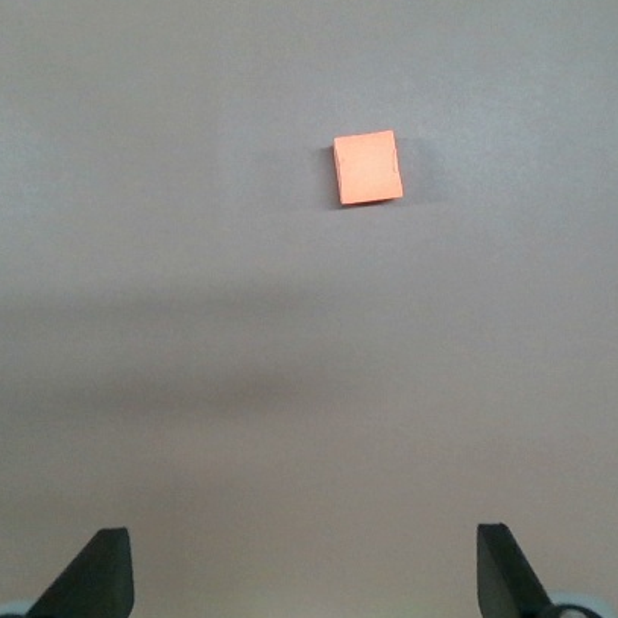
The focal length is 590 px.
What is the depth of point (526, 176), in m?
0.619
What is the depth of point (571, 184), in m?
0.620
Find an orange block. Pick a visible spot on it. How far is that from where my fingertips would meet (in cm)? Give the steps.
Where the fingertips would meet: at (305, 533), depth ≈ 16.4 cm
Orange block: at (368, 176), depth ≈ 56.9 cm
Forward = object depth − fingertip depth = 56.9 − 16.4 = 40.5 cm
Right of the fingertips ≈ 3.4 cm
Down from the fingertips ≈ -19.8 cm
Total distance = √(forward² + right² + down²) = √(40.5² + 3.4² + (-19.8)²) = 45.2 cm
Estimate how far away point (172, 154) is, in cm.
61.6
